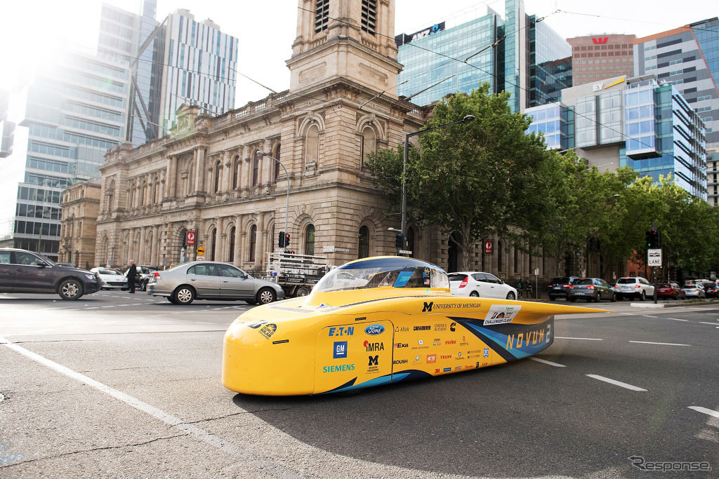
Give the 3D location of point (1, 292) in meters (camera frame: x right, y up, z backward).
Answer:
(-10.70, -1.58, -14.49)

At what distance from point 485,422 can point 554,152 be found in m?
29.8

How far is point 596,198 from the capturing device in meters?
35.9

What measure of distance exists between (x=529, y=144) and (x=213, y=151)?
2561 cm

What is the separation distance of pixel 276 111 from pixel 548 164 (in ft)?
60.6

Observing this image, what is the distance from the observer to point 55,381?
15.4 feet

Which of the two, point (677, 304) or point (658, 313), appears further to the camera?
point (677, 304)

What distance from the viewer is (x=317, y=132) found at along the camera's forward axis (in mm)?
31750

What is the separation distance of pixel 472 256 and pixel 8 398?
3524 cm

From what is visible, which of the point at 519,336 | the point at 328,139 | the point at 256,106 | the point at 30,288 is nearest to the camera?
the point at 519,336

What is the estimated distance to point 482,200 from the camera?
86.4 ft

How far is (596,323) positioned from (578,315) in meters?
3.07

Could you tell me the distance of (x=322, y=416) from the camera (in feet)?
13.1

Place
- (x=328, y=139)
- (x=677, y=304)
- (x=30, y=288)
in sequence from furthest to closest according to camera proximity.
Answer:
(x=328, y=139)
(x=677, y=304)
(x=30, y=288)

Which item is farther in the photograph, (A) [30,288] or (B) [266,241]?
(B) [266,241]

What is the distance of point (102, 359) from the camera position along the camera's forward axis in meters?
5.91

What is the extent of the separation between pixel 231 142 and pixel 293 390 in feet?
121

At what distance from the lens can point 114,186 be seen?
2146 inches

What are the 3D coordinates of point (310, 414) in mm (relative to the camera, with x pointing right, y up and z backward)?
(-407, -1464, -4039)

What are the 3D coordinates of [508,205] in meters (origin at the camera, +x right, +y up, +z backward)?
(8.28, 1.91, -26.88)

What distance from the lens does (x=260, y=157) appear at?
36375 mm

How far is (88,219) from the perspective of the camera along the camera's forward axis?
212ft

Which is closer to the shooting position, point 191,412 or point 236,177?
point 191,412
